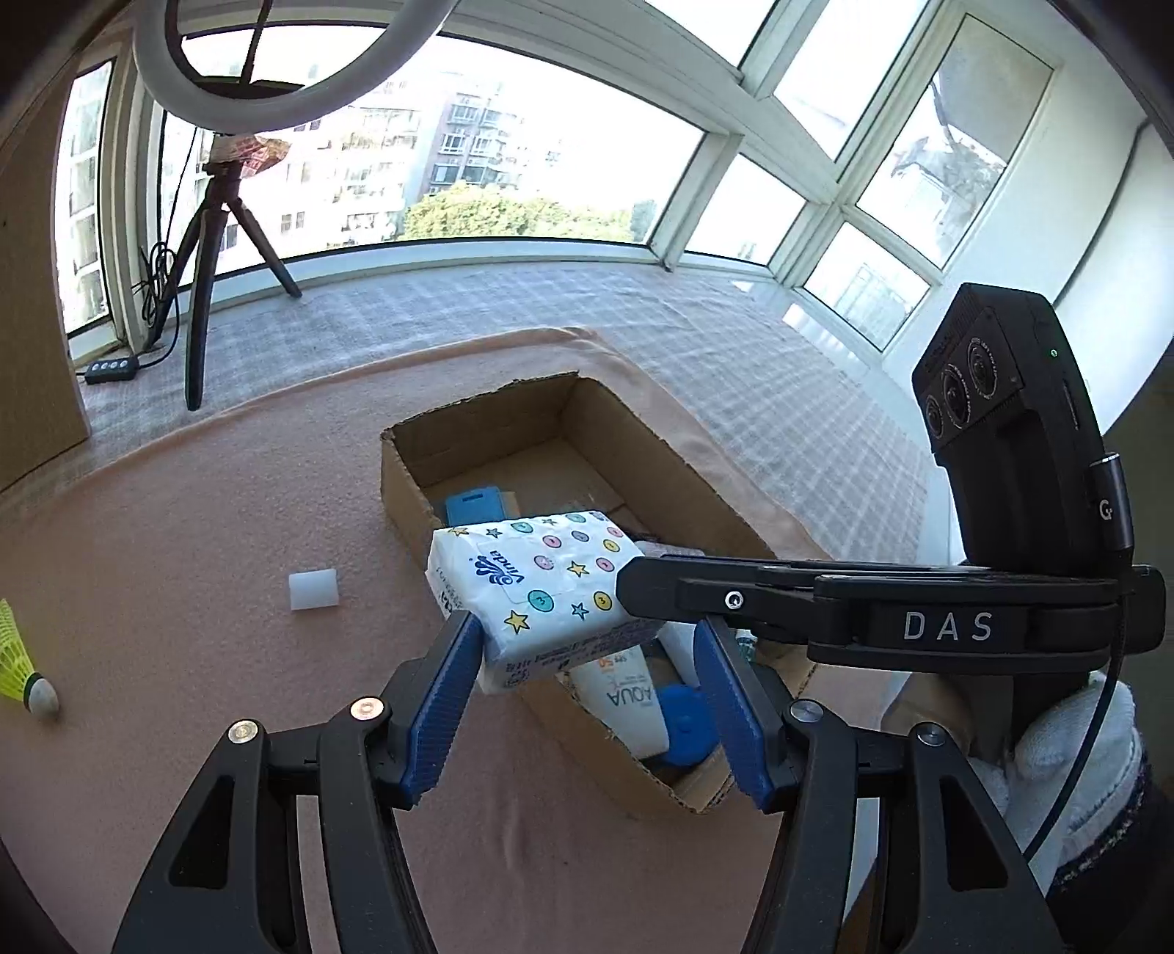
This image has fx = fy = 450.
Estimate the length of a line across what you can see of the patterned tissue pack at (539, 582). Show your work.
Physical size ≈ 4.8 cm
Opposite edges: (518, 520), (569, 667)
Size in the image = √((569 - 518)² + (667 - 520)²) = 156 px
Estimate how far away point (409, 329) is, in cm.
40.7
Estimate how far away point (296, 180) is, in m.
0.322
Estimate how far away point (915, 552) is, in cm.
50.6
